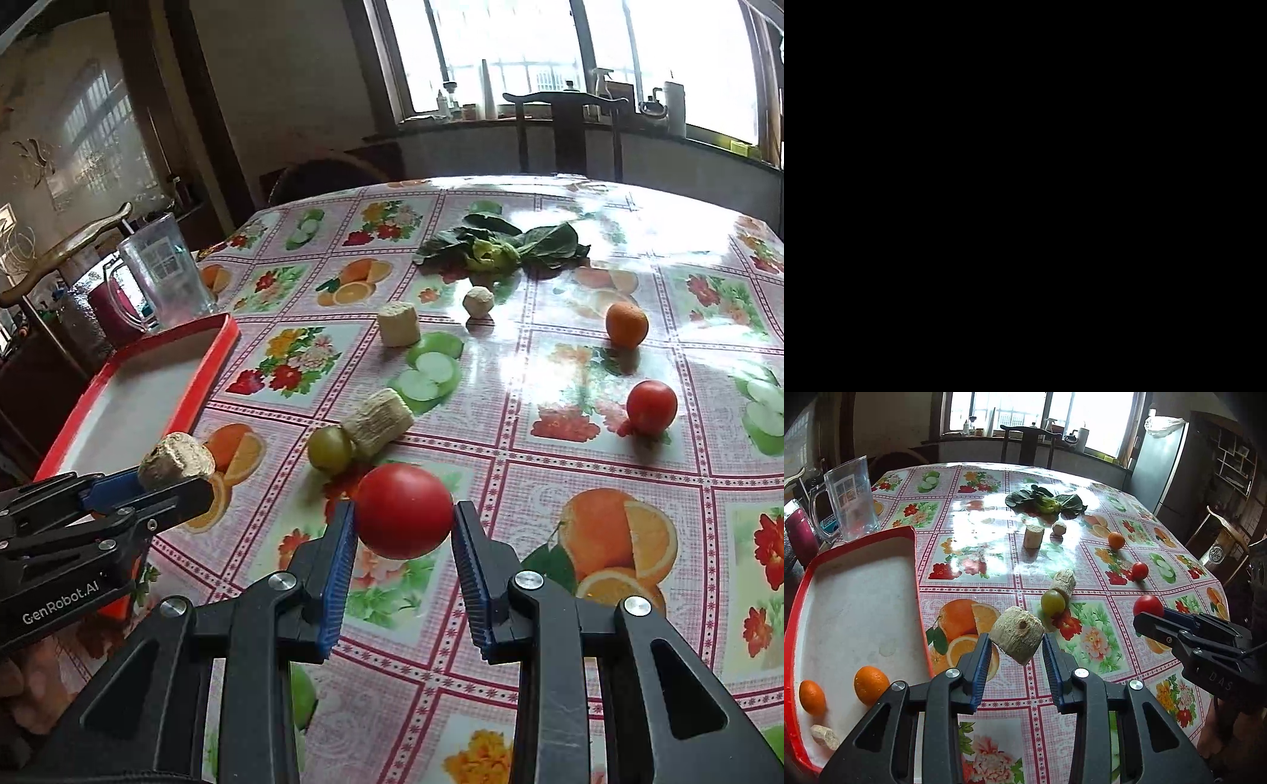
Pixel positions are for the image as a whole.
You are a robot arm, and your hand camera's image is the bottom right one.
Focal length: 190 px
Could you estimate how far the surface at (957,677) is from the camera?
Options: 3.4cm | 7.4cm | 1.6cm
7.4cm
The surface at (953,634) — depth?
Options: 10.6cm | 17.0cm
17.0cm
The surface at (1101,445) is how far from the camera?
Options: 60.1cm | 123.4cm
123.4cm
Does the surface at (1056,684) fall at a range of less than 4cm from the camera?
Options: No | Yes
No
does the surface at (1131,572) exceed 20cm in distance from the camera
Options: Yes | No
Yes
